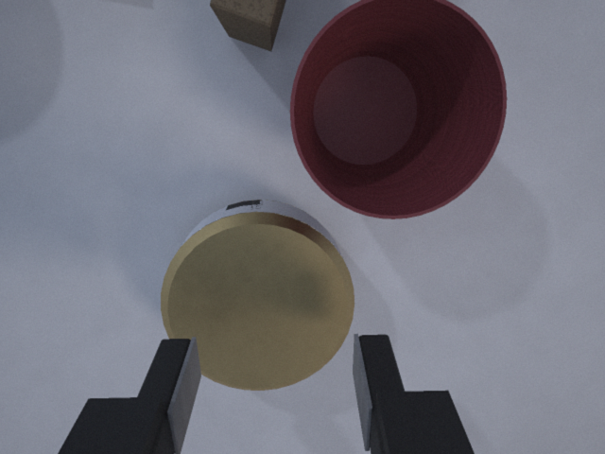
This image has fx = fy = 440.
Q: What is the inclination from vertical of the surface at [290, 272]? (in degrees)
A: approx. 90°
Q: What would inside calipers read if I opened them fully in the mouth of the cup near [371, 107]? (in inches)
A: approx. 3 inches
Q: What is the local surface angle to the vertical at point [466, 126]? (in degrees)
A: approx. 10°
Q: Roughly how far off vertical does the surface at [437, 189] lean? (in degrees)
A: approx. 8°
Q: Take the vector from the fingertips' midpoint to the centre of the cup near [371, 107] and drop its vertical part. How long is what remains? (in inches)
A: approx. 4 inches
